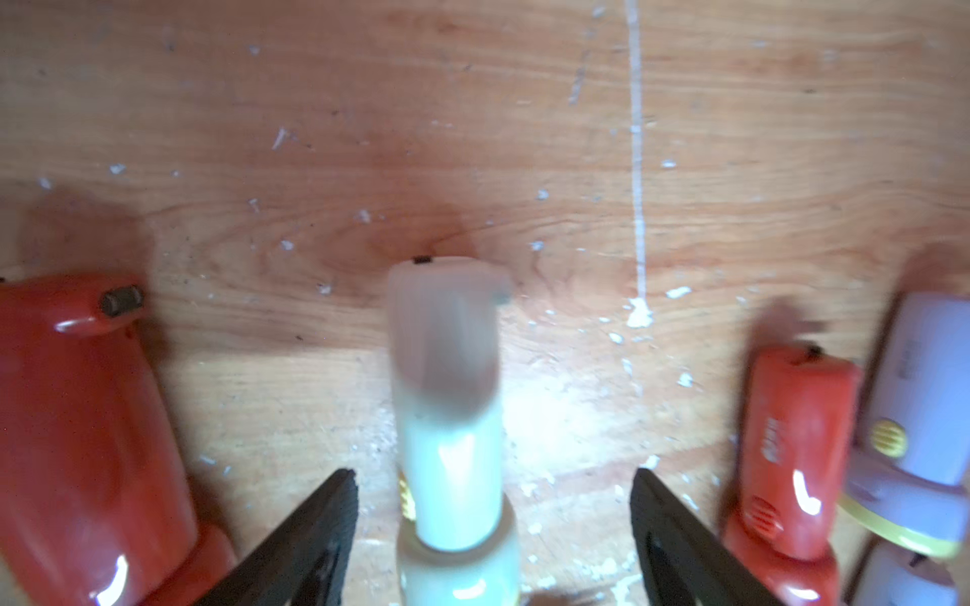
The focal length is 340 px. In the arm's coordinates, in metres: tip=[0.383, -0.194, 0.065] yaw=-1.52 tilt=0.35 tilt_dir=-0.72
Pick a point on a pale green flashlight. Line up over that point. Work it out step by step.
Pale green flashlight: pixel (445, 472)
Where the gripper would land: (481, 455)
Offset right in the image ≈ -0.011 m
Offset up in the image ≈ -0.003 m
Image right, in the arm's axes = (cos(yaw), sin(yaw)) = (cos(-1.52), sin(-1.52)) = (0.051, -0.999)
Image up, in the arm's axes = (-sin(yaw), cos(yaw)) = (0.999, 0.051)
Move = offset right × image right + offset up × image up = -0.011 × (0.051, -0.999) + (-0.003) × (0.999, 0.051) = (-0.004, 0.011) m
Goal = tip + move = (0.383, -0.194) + (-0.004, 0.011) = (0.379, -0.183) m
Length of the move = √((-0.004)² + 0.011²) = 0.012 m
Already lined up (within 0.02 m)? 0.012 < 0.02, so yes
